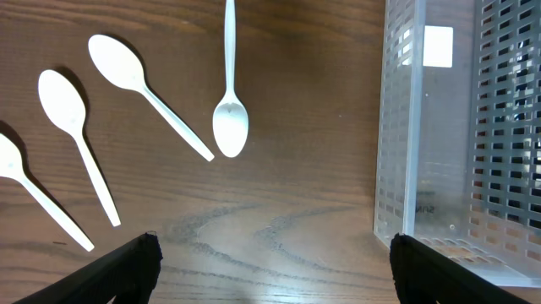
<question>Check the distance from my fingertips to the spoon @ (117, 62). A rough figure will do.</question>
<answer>The fingertips are 277 mm from the spoon @ (117, 62).</answer>
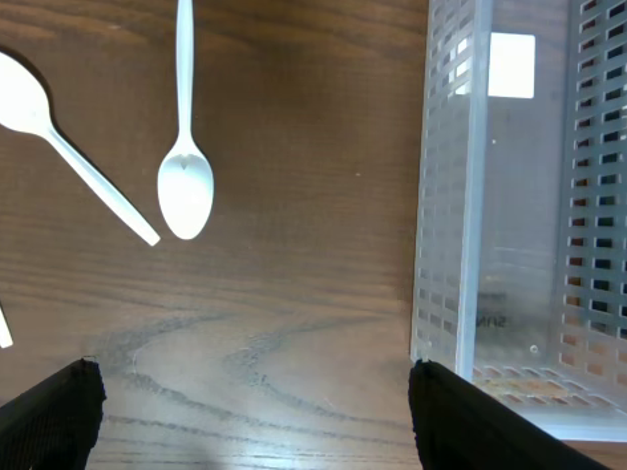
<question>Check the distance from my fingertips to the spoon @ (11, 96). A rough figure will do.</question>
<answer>The fingertips are 275 mm from the spoon @ (11, 96).</answer>
